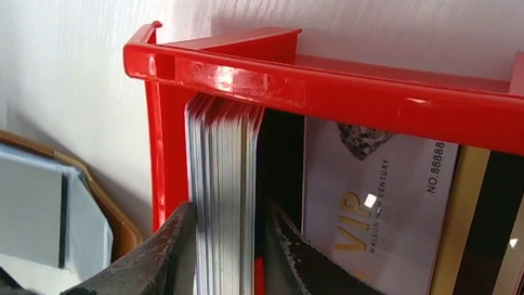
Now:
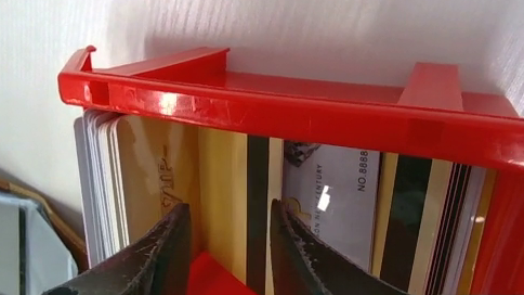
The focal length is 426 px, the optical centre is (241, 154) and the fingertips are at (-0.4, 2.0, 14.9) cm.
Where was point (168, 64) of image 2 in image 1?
[236, 41]
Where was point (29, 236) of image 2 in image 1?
[70, 203]
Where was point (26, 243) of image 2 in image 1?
[67, 209]
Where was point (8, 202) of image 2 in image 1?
[52, 168]
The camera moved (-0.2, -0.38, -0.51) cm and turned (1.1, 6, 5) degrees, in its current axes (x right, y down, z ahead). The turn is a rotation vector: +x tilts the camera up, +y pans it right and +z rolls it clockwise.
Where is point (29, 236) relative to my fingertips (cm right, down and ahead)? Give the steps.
Same point in image 1: (70, 203)
Lens distortion: small
Without the rotation = (70, 203) rotated by (-1.1, -6, -5) degrees = (21, 231)
Disparity in x = 21 - 29 = -8 px, too small to triangulate
Estimated depth ≈ 27.8 cm
Right of the camera ≈ -14.0 cm
Down from the camera ≈ 5.4 cm
From the fingertips = (right, down, depth) - fingertips = (-14.0, 5.4, 27.8) - (-0.4, 2.0, 14.9) = (-13.6, 3.4, 12.9) cm
Between the fingers? no
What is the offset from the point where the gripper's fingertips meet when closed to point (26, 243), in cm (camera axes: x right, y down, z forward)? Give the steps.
Same point in image 1: (67, 209)
Lens distortion: small
Without the rotation = (67, 209) rotated by (-1.1, -6, -5) degrees = (18, 238)
Disparity in x = 18 - 26 = -8 px, too small to triangulate
Estimated depth ≈ 28.0 cm
Right of the camera ≈ -14.3 cm
Down from the camera ≈ 5.9 cm
From the fingertips = (right, down, depth) - fingertips = (-14.3, 5.9, 28.0) - (-0.4, 2.0, 14.9) = (-13.9, 3.9, 13.1) cm
Between the fingers? no
